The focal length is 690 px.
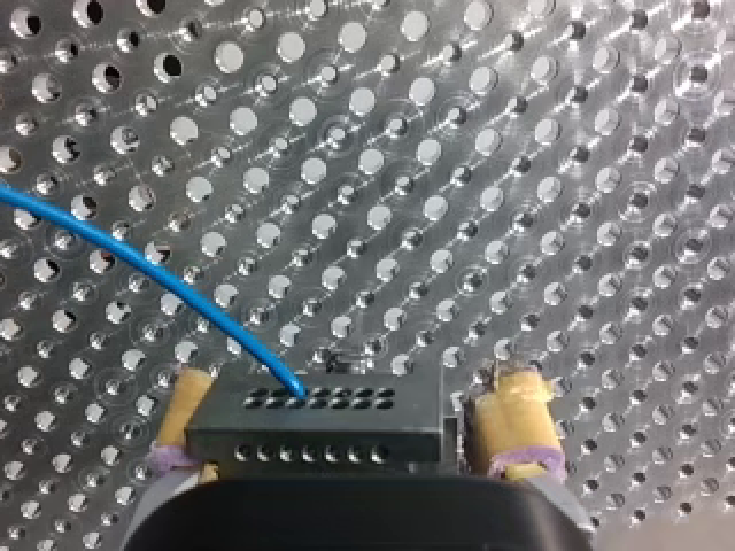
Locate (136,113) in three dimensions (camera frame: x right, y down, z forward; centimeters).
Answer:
(-7.6, -5.3, 22.8)

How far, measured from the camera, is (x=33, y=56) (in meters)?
0.220

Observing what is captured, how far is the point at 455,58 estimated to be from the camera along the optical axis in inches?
9.00

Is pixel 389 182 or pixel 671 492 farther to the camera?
pixel 671 492

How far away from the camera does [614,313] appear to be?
0.877 feet

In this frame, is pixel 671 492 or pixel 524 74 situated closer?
pixel 524 74

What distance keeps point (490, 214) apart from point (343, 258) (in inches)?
2.16

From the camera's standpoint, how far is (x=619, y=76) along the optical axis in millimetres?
234

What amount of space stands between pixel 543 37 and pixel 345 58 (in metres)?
0.064

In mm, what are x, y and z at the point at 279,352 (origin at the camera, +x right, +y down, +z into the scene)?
(-34, 30, 265)

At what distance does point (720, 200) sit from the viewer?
25.3 cm

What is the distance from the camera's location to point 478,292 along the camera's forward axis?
0.260 m

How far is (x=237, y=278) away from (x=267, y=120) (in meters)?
0.058

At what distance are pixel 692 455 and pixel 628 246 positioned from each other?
0.101 m

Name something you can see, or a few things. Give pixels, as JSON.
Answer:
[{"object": "connector", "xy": [315, 418]}]

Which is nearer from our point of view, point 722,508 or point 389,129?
point 389,129

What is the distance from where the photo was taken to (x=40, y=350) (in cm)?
25.6

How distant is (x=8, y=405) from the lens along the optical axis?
0.864ft
